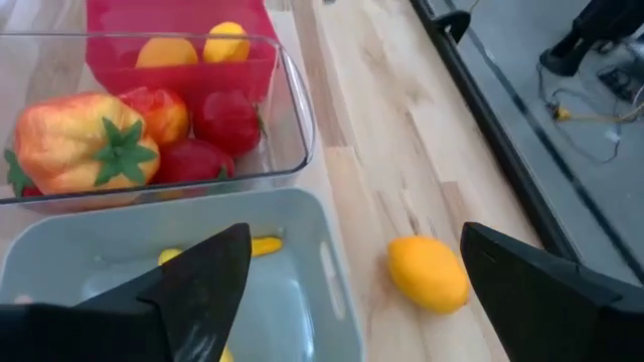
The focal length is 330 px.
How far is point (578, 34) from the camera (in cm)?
230.1
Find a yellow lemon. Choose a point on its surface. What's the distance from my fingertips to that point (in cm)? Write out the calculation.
Where the fingertips would meet: at (356, 240), depth: about 10.9 cm
Yellow lemon: at (426, 267), depth: about 26.7 cm
Ahead = object depth - fingertip depth = 26.7 - 10.9 = 15.8 cm
Right of the fingertips: about 7.2 cm
Down from the fingertips: about 4.9 cm
Total distance = sqrt(ahead^2 + right^2 + down^2) = sqrt(15.8^2 + 7.2^2 + 4.9^2) = 18.0 cm
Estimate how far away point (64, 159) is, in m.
0.189
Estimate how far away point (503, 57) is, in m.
2.298
